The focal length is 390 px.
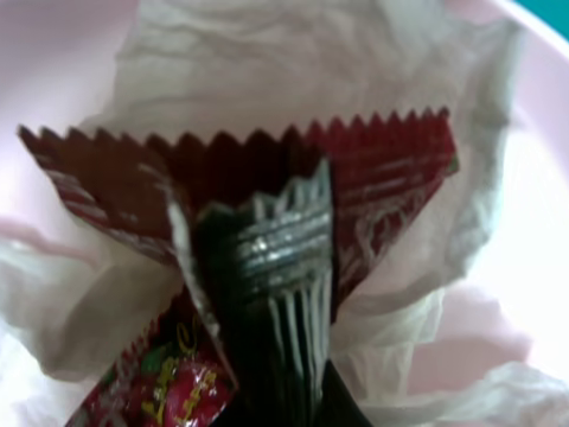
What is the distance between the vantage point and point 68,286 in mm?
97

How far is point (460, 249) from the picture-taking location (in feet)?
0.276

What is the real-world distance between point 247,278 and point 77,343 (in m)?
0.060

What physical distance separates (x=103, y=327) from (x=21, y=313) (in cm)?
2.2

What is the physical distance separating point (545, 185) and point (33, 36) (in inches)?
4.39

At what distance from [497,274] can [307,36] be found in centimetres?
6.9

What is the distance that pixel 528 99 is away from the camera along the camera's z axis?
80 millimetres

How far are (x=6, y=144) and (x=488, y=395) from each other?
12.4 centimetres

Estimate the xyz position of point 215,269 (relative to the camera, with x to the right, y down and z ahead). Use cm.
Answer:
(-1.1, 0.9, 6.2)

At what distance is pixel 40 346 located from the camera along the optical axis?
3.81 inches

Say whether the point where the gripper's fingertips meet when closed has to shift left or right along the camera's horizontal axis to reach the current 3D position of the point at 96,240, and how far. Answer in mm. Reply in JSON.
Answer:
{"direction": "left", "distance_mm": 47}

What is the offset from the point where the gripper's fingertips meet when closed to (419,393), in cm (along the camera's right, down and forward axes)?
(3.1, 1.0, -0.3)

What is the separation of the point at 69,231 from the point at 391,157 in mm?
78

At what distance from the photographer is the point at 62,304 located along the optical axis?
0.097m

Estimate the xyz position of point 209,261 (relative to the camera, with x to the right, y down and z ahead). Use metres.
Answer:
(-0.012, 0.008, 0.062)

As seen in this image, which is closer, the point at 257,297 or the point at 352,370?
the point at 257,297

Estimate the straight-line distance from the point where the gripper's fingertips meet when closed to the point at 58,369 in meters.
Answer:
0.058

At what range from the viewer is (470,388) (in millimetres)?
89

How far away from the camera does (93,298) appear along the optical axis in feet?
0.313

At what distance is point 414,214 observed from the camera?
81mm

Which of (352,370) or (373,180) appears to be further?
(352,370)

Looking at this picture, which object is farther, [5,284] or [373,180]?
[5,284]

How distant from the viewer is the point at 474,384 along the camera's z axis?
90mm

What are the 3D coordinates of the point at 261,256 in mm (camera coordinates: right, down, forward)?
(-4, 7, 63)
